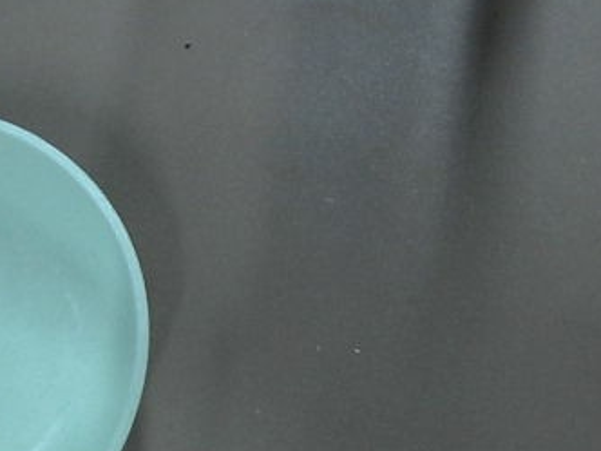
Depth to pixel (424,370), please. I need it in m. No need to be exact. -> Around 0.27 metres.
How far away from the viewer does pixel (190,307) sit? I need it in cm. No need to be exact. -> It's roughly 28 centimetres from the lens.
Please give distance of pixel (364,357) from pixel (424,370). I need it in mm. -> My estimate is 20 millimetres.
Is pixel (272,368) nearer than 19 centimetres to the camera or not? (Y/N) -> N.
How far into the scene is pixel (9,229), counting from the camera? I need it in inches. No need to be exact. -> The depth is 11 inches.
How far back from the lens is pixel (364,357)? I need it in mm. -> Pixel (364,357) sits about 276 millimetres away.
